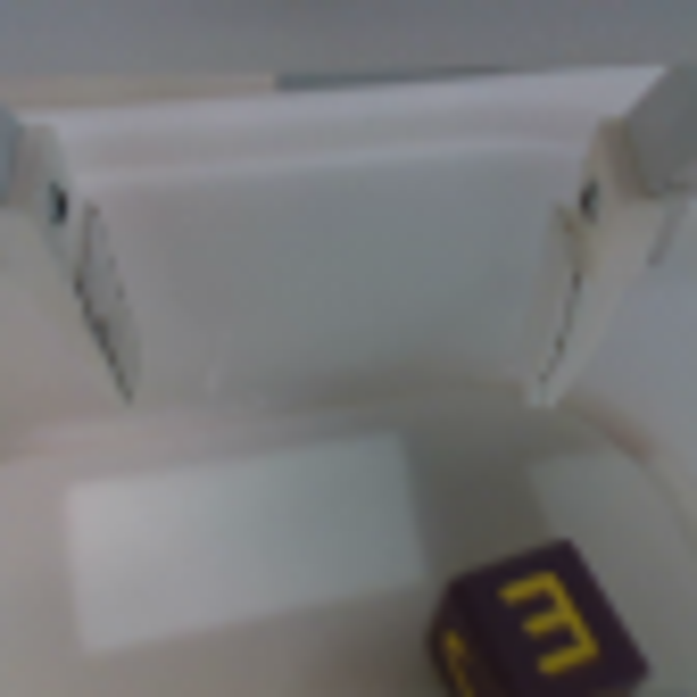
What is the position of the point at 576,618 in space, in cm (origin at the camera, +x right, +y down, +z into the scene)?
(5.0, 6.1, 19.9)

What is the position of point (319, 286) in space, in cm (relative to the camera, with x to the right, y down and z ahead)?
(-1.2, -2.0, 27.6)

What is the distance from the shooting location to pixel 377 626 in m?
0.230

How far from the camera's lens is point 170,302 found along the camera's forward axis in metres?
0.263

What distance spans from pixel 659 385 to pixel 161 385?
0.163 meters

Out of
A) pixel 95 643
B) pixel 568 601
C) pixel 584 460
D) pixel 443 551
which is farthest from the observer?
pixel 584 460

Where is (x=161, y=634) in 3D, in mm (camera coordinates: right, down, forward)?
(-50, 73, 225)

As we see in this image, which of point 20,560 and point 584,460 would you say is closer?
point 20,560

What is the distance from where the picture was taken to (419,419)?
27.5cm

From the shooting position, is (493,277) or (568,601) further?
(493,277)

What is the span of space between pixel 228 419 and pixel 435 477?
0.066 metres

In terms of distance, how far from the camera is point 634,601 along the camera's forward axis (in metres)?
0.242

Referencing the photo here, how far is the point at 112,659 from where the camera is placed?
0.221m

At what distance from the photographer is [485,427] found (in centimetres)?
27.5

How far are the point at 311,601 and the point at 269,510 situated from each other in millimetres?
30

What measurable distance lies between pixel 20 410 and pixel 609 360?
0.623 ft

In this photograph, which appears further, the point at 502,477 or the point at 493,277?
the point at 493,277

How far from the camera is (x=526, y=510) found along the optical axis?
0.257 meters

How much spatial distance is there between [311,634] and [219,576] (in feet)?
0.097

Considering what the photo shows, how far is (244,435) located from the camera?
266 mm

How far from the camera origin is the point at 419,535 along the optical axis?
0.816ft

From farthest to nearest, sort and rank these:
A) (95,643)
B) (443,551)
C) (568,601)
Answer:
1. (443,551)
2. (95,643)
3. (568,601)

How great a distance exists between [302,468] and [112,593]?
63mm
